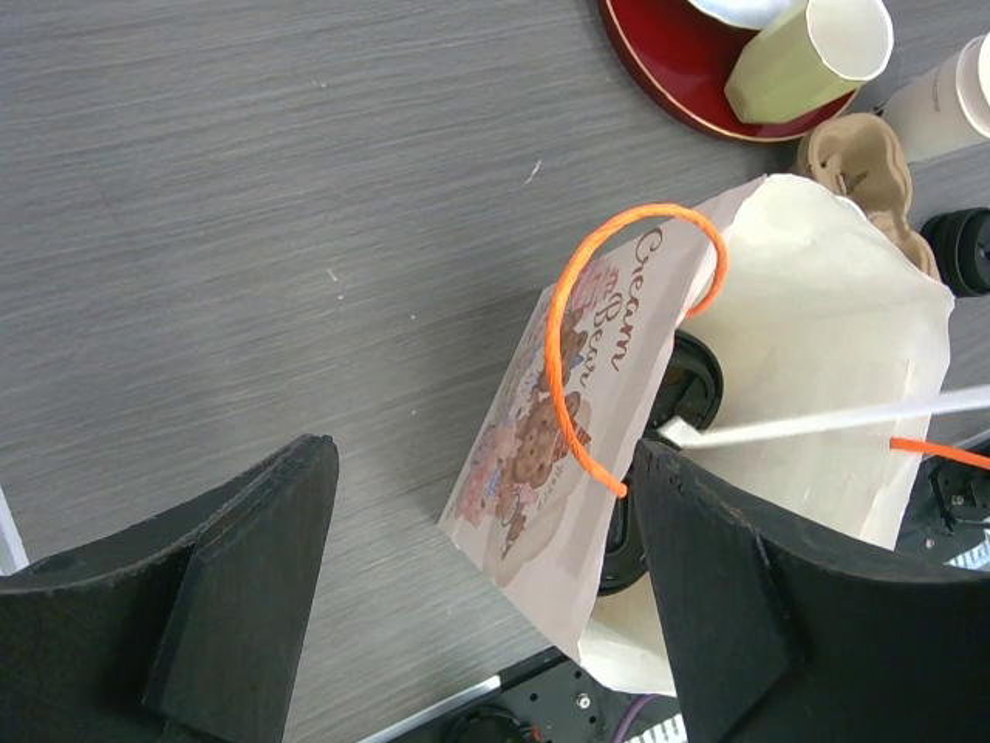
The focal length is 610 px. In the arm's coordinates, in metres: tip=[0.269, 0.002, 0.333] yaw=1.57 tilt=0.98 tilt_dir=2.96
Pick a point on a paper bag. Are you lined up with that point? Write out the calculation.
Paper bag: pixel (823, 321)
Where the gripper would land if it went straight down: (375, 429)
Error right in the image ≈ 0.222 m
Error up in the image ≈ 0.061 m
Image right, in the arm's axes = (cos(yaw), sin(yaw)) = (cos(1.57), sin(1.57)) = (0.001, 1.000)
Image up, in the arm's axes = (-sin(yaw), cos(yaw)) = (-1.000, 0.001)
Move = error right × image right + error up × image up = 0.222 × (0.001, 1.000) + 0.061 × (-1.000, 0.001) = (-0.061, 0.222) m
New position = tip + move = (0.269, 0.002) + (-0.061, 0.222) = (0.208, 0.224) m
Distance to move = √((-0.061)² + 0.222²) = 0.230 m
Lined up (within 0.02 m)? 0.230 ≥ 0.02, so no
